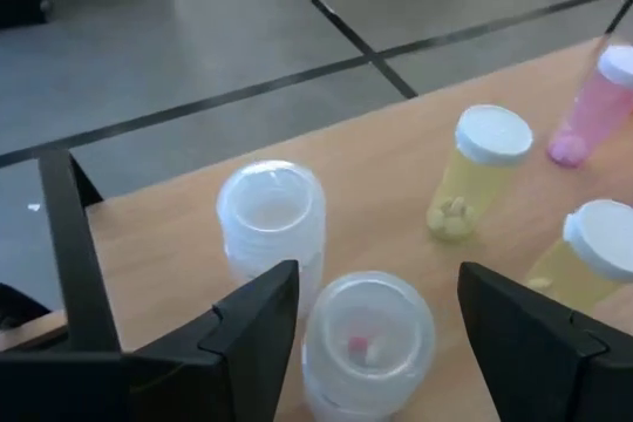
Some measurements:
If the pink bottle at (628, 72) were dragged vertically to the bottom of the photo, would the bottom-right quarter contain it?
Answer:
yes
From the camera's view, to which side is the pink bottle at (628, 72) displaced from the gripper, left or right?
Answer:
right
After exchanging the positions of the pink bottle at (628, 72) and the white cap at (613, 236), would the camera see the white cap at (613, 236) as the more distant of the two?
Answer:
yes
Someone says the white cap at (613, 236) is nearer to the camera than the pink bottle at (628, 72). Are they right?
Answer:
yes
